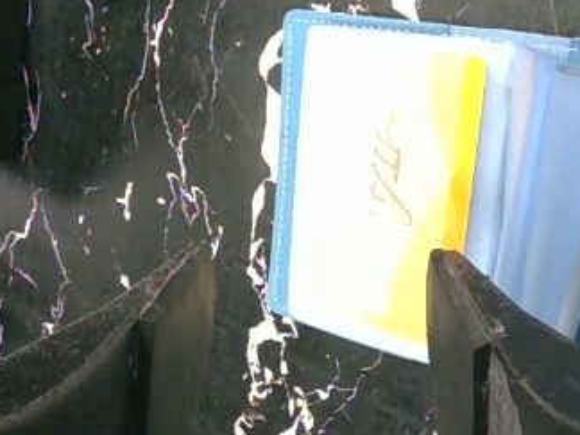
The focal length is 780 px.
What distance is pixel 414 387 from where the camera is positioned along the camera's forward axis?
252 mm

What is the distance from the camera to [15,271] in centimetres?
37.6

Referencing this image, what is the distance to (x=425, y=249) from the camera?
222 millimetres

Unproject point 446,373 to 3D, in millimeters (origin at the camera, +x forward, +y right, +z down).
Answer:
(110, 22, 22)

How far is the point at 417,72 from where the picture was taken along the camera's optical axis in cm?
21.4

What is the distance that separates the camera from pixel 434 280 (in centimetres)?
12.6

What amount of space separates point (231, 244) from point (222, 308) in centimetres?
2.6

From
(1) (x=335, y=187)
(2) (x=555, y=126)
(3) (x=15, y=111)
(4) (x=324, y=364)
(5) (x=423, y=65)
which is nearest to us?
(2) (x=555, y=126)

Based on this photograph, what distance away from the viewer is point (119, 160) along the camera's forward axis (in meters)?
0.319

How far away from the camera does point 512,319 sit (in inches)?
4.04

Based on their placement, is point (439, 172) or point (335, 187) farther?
point (335, 187)

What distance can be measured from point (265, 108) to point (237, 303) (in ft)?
0.244

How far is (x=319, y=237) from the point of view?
0.245m

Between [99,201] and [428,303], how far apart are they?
222 millimetres

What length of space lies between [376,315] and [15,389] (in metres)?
0.164

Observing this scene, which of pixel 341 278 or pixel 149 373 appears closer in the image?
pixel 149 373

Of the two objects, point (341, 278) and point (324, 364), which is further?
point (324, 364)

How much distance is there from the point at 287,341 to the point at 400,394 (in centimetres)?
4.7

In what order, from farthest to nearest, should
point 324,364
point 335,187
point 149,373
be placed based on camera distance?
point 324,364, point 335,187, point 149,373

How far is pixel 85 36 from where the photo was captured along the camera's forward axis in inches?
12.54

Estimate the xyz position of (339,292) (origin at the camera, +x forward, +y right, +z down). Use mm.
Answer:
(244, 16, 23)

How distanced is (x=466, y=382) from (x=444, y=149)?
0.417ft

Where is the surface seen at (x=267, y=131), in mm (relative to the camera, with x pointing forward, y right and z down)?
(270, -7, -30)
